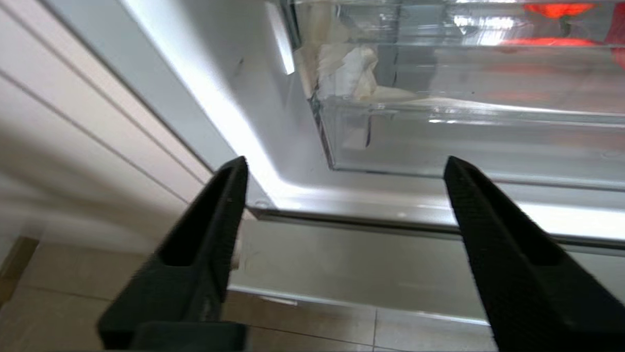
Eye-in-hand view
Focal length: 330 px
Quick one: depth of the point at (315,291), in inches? 10.6
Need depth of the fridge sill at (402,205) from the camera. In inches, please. 10.0
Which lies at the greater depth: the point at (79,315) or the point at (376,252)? point at (79,315)
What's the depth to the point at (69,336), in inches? 42.4
